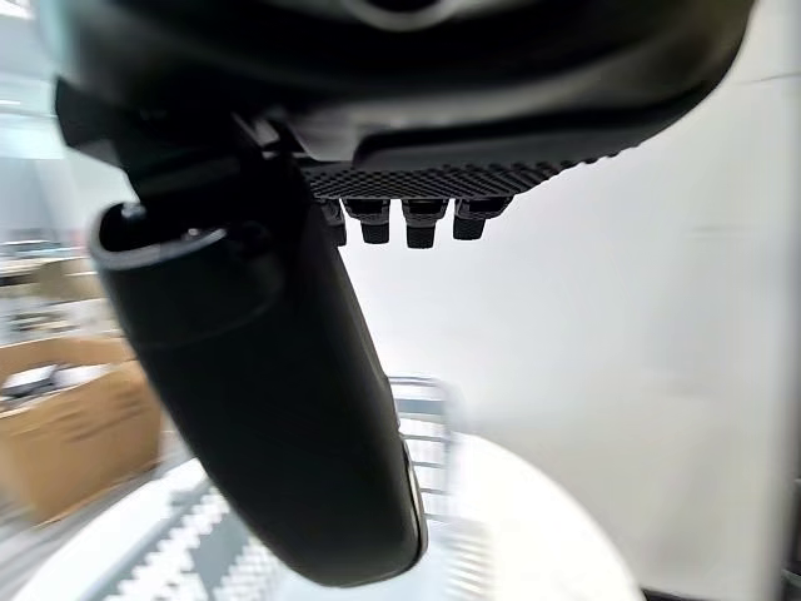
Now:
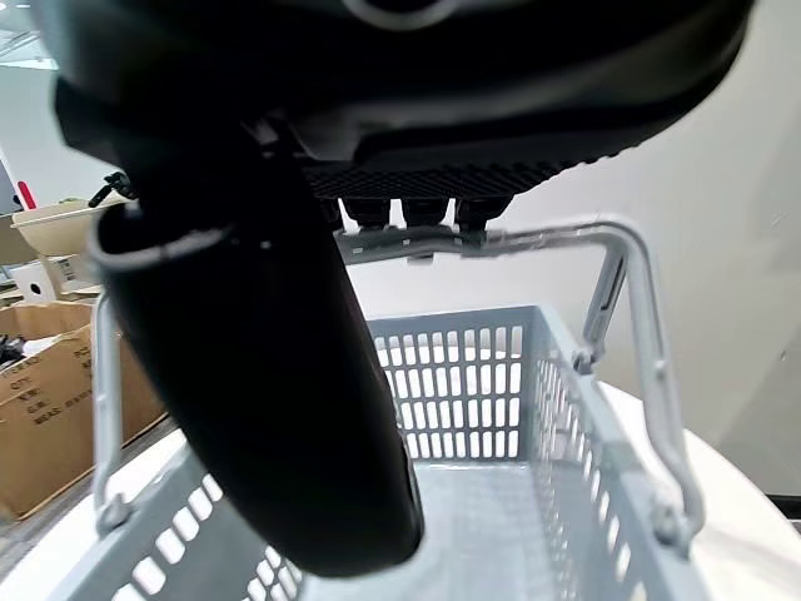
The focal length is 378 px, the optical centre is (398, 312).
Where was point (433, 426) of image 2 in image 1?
hidden
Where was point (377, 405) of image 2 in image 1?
on the gripper
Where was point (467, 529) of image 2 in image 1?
hidden
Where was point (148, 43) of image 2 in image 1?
on the gripper
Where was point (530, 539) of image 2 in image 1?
hidden
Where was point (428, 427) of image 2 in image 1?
hidden
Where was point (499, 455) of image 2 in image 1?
hidden
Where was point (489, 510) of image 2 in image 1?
hidden
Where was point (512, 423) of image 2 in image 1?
hidden
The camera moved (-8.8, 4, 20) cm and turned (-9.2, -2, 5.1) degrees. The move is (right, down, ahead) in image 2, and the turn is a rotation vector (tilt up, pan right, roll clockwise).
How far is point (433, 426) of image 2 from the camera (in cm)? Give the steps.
In image 1: hidden, so can't triangulate
Depth ≈ 42.6 cm
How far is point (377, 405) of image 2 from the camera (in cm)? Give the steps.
In image 1: it moves with the camera, so can't triangulate
Depth ≈ 7.0 cm
